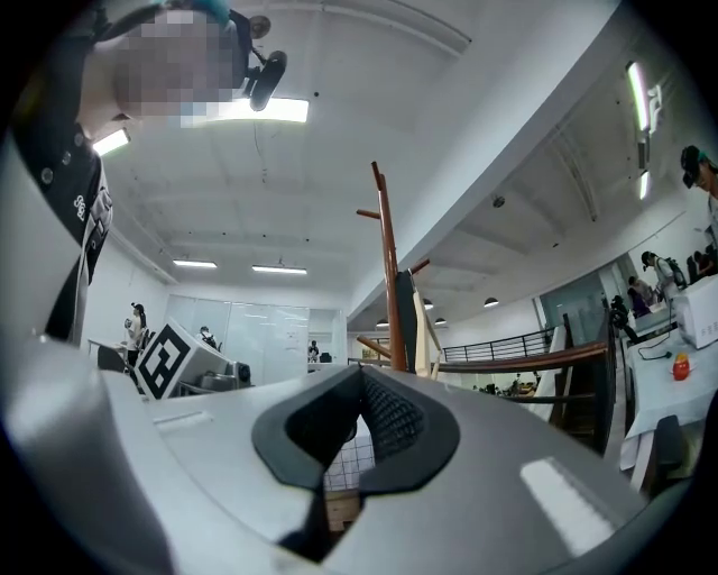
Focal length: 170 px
Which is closer: the rack seen at (392, 282), the point at (432, 243)? The rack seen at (392, 282).
Which is closer: the point at (430, 207), the point at (423, 282)? The point at (430, 207).
Which is closer: the point at (458, 235), the point at (273, 192)? The point at (273, 192).
Which is closer: the point at (519, 283), the point at (442, 319)? The point at (519, 283).
Roughly how far is the point at (432, 243) from the rack seen at (392, 282) in the actual scene? 148 centimetres.
What's the length of the vector from the point at (519, 283) to the point at (273, 192)? 692 centimetres.
The point at (442, 319) and the point at (423, 282): distance? 237 centimetres.
